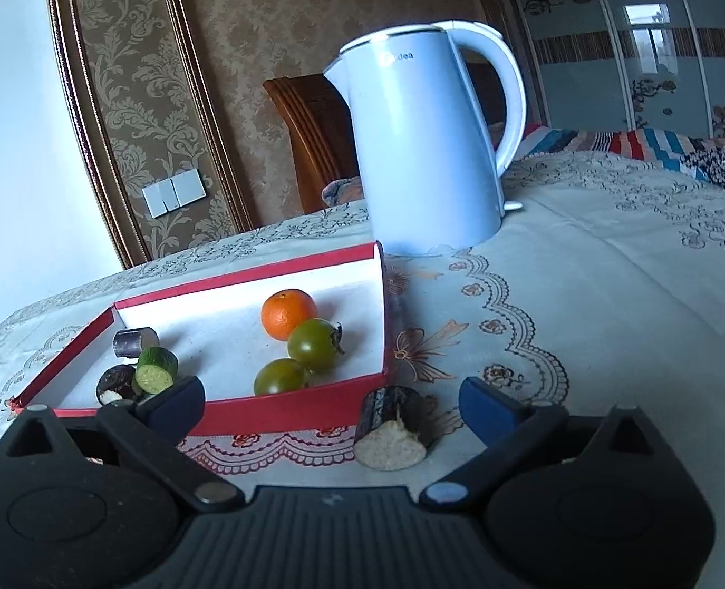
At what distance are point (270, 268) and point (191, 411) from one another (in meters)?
0.269

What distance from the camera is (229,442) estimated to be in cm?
21.3

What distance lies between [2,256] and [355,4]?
65.17 inches

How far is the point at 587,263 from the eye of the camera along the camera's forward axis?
0.294m

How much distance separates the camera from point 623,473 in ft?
0.179

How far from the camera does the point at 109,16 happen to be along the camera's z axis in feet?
2.361

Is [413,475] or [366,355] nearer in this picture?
[413,475]

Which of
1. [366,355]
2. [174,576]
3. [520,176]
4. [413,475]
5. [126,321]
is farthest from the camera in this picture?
[520,176]

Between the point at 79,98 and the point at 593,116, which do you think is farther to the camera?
the point at 593,116

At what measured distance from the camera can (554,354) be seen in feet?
0.701

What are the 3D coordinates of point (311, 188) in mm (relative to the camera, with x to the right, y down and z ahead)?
(-167, -351, 1261)

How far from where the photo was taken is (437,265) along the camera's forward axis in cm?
36.1

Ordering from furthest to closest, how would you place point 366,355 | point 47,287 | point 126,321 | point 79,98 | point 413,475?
point 47,287
point 79,98
point 126,321
point 366,355
point 413,475

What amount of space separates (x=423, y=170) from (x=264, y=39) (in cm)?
115.7

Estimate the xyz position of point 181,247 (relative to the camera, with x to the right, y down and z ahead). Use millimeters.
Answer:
(-513, -132, 1031)

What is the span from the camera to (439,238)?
387 mm

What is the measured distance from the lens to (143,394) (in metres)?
0.268

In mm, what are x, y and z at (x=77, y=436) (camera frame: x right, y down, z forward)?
(-64, 33, 68)

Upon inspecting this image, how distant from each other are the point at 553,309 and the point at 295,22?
1451 mm

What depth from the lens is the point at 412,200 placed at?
15.01 inches

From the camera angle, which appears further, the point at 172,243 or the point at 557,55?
the point at 557,55

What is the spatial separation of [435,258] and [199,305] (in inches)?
9.66

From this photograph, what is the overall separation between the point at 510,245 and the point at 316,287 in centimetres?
19.1
